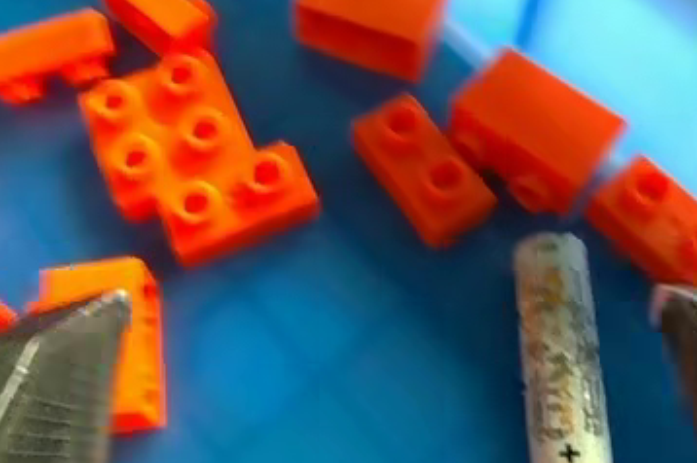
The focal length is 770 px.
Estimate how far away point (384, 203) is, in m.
0.17
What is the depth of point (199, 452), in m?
0.15
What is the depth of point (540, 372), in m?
0.14
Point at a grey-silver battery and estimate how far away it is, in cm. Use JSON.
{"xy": [567, 417], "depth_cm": 13.3}
